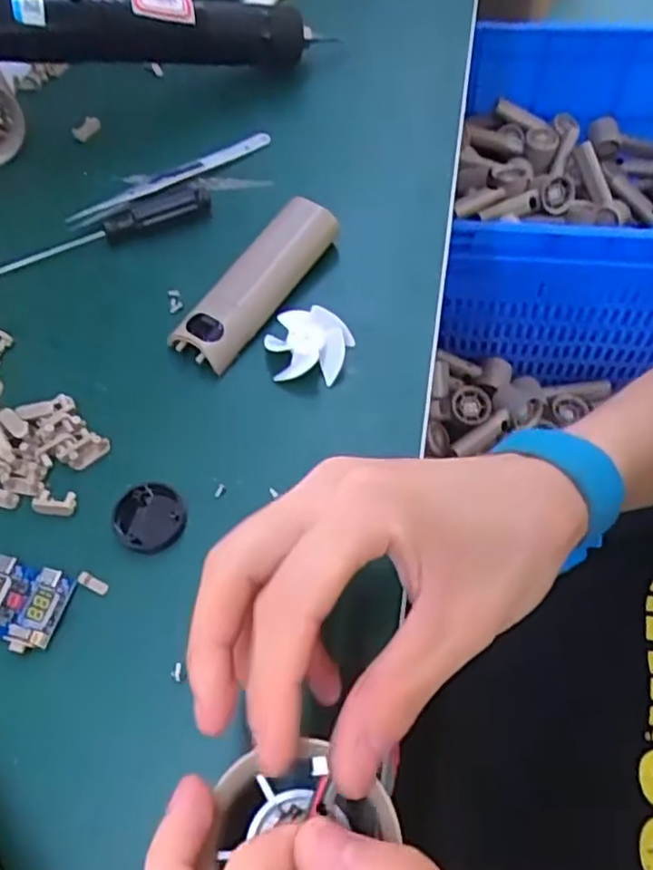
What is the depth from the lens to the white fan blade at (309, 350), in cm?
32.9
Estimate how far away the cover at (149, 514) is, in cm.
29.5
